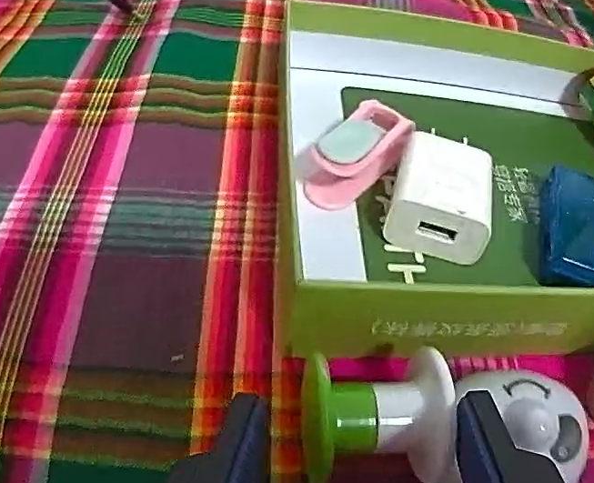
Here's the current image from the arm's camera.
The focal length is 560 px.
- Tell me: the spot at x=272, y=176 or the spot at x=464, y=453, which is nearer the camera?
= spot at x=464, y=453
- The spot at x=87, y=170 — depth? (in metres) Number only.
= 0.194
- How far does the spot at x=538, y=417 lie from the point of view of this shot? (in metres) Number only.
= 0.122
